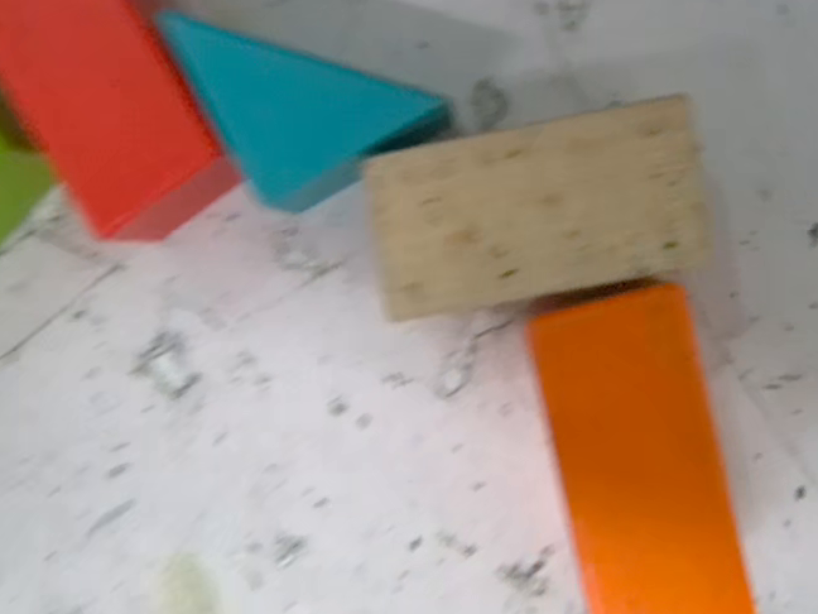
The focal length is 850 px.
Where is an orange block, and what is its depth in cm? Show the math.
Position in the image: (615, 350)
Endpoints: (561, 485), (719, 450)
Size in the image = sqrt((719 - 561)**2 + (485 - 450)**2) = 162 px
Actual size ~ 2.9 cm
Distance from the camera = focal length * actual size / size in the image = 850 * 2.9 / 162 = 15.2 cm
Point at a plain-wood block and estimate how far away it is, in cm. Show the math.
Position in the image: (548, 209)
Endpoints: (376, 241), (701, 179)
Size in the image = sqrt((701 - 376)**2 + (241 - 179)**2) = 331 px
Actual size ~ 5.9 cm
Distance from the camera = focal length * actual size / size in the image = 850 * 5.9 / 331 = 15.2 cm
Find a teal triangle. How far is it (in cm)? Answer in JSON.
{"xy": [304, 114], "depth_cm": 15.6}
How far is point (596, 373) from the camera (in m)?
0.154
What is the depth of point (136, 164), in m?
0.158
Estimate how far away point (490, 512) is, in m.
0.187
